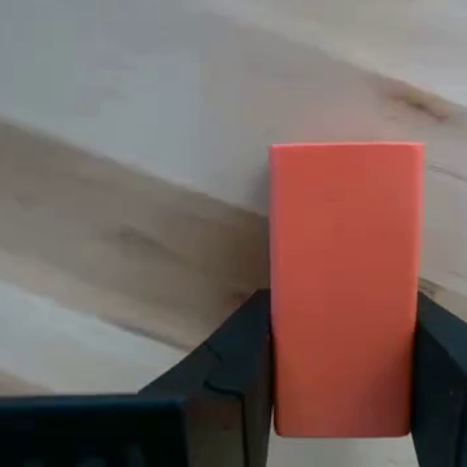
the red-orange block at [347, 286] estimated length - 6 centimetres
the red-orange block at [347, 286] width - 3 centimetres
